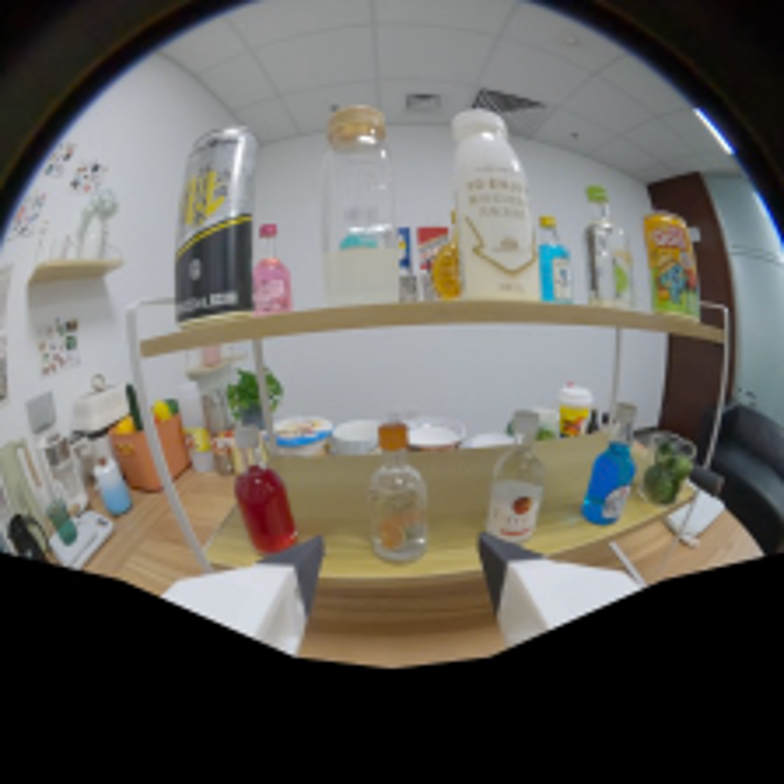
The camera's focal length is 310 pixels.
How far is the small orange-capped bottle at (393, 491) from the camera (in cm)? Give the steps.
Physical size ≈ 3.5 cm
Edge pixels: (369, 491), (425, 491)
Size in pixels = 425 − 369 = 56 px
Distance from the camera = focal length × physical size ÷ size in pixels = 310 × 3.5 ÷ 56 = 19.4 cm
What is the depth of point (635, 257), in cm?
179.7
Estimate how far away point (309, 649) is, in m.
0.23
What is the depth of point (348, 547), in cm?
21.1
